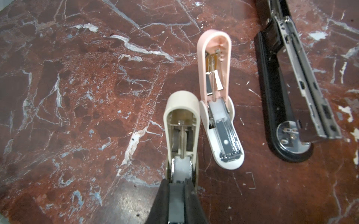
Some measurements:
<question>Let me know the depth of the pink stapler at column 215, row 77. Measure in meters.</question>
<answer>0.11 m</answer>
<question>Order pixel column 26, row 77 and pixel column 208, row 148 by distance to the camera: which is closest?</question>
<answer>pixel column 208, row 148</answer>
<question>Tell me if pixel column 193, row 68 is nearer to the camera than 0.3 m. Yes or no?</question>
<answer>yes</answer>
<question>Taking depth into account, what's the distance between pixel column 101, row 129 and the pink stapler at column 215, row 77, in meters?</question>
<answer>0.14 m</answer>
